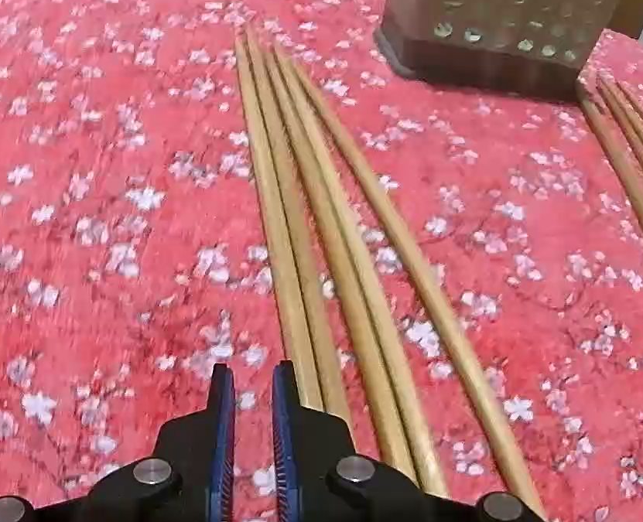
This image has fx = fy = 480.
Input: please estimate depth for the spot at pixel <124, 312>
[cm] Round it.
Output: 13cm
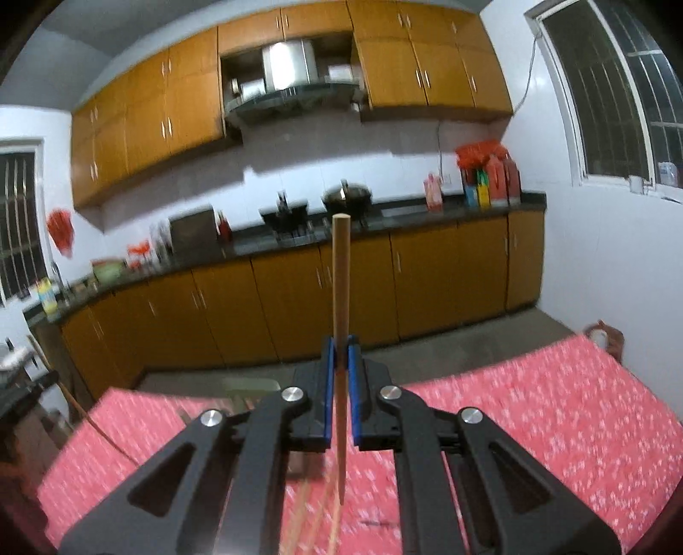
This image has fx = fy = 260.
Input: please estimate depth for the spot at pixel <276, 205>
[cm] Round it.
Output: 179cm
